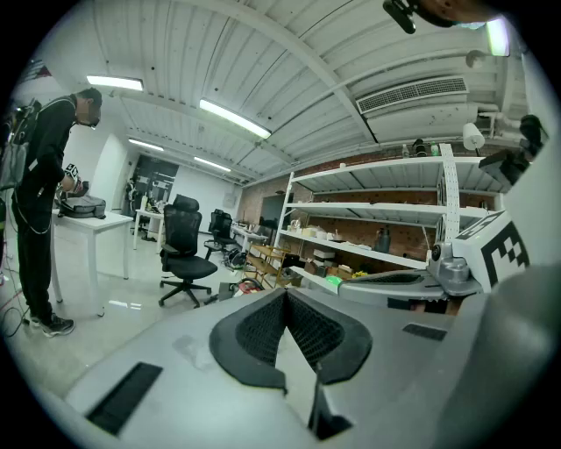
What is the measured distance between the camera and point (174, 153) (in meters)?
3.29

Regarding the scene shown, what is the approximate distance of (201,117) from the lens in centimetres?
182.9

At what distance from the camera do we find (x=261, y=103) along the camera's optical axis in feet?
5.45

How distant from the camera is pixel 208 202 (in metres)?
4.97

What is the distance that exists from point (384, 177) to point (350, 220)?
77.8cm

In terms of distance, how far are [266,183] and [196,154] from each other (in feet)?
8.03

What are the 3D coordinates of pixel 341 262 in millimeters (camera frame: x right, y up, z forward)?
(843, -571, 1814)

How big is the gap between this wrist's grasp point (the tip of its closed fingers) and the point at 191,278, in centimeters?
135.9

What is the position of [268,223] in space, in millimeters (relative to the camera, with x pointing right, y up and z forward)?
(-325, 14, 2812)

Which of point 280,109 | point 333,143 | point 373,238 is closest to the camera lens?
point 373,238

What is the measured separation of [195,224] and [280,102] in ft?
7.05

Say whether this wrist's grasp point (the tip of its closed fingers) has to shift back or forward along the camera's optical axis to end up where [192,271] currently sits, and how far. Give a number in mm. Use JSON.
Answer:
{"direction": "forward", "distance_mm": 967}

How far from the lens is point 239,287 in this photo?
113.8cm

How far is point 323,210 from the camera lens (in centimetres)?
170.1

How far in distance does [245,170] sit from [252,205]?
1.29 meters

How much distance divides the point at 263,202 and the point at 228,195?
3063 mm

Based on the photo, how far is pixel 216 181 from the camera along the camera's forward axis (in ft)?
16.74

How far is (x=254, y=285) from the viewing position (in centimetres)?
118.3

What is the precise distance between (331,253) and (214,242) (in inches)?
143.54

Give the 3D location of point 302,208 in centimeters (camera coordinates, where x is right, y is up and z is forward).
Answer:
(27.7, 22.8, 191.6)

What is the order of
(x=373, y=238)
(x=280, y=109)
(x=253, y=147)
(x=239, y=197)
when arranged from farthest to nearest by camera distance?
(x=239, y=197) → (x=253, y=147) → (x=280, y=109) → (x=373, y=238)

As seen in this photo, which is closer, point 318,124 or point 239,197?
point 318,124

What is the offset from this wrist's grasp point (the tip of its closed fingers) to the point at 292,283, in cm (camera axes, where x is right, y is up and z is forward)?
(11.8, -84.8, 177.6)

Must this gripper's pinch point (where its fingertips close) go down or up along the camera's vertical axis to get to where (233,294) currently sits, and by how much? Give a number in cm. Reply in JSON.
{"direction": "down", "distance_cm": 65.3}

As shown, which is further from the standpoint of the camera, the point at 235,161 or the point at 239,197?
the point at 239,197

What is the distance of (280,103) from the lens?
1.60 metres
